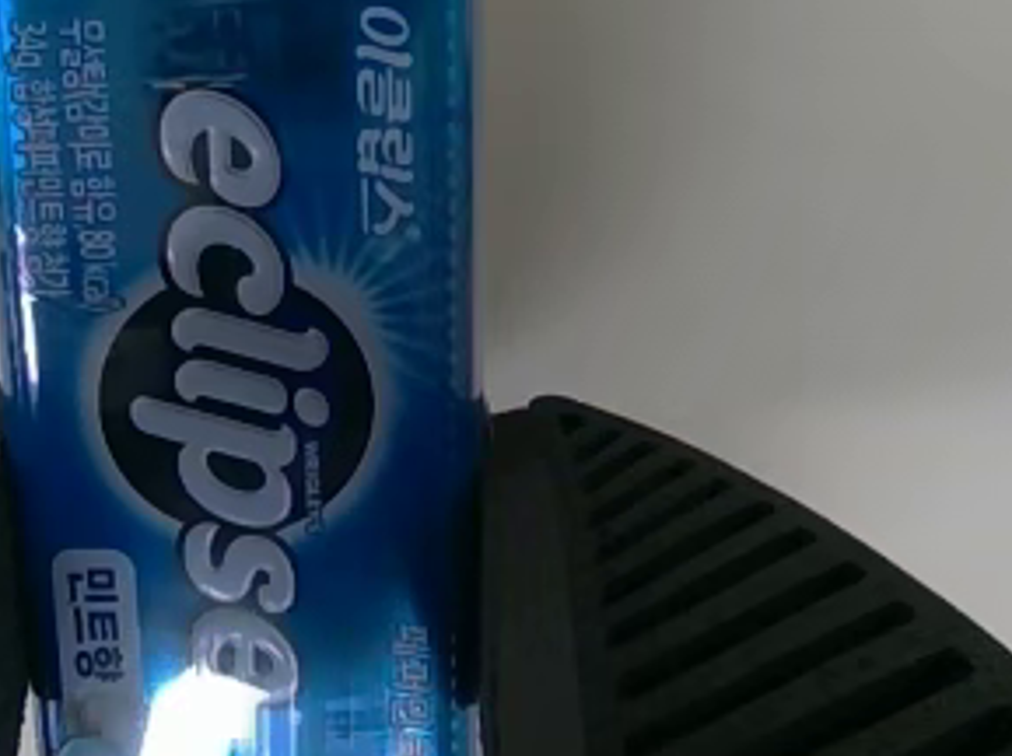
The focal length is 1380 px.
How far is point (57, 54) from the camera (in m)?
0.10
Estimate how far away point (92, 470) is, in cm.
10.4
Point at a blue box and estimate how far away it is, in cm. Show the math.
Location: (225, 120)
Edges: (9, 405), (478, 393)
Span in the image = sqrt((478 - 9)^2 + (405 - 393)^2) = 469 px
Actual span ≈ 3.5 cm
Distance from the camera = focal length * actual span / span in the image = 1380 * 3.5 / 469 = 10.3 cm
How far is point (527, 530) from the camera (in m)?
0.10
